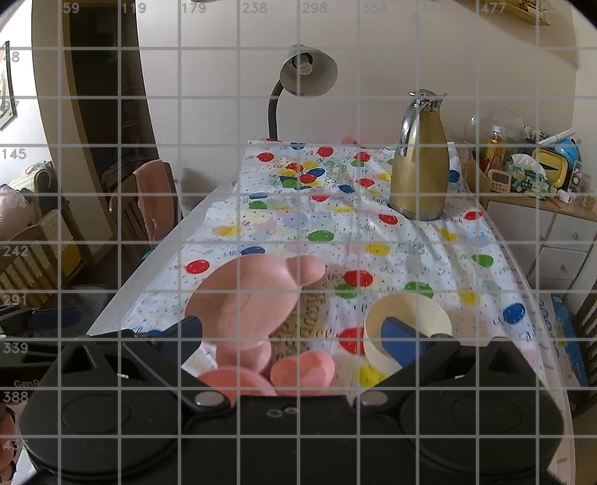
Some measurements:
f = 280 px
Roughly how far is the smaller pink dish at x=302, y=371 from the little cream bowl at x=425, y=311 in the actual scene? approximately 174 mm
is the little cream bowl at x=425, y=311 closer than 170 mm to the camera no
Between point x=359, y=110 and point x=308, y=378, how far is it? approximately 871 mm
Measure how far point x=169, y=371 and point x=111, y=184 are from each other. approximately 3412 mm
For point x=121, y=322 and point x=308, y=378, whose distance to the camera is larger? point x=121, y=322
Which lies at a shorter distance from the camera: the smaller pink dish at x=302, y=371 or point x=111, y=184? the smaller pink dish at x=302, y=371
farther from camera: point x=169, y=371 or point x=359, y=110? point x=359, y=110
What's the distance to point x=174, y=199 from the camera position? approximately 1151 mm
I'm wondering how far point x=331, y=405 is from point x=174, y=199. approximately 1253 mm
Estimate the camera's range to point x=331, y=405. approximately 56 mm
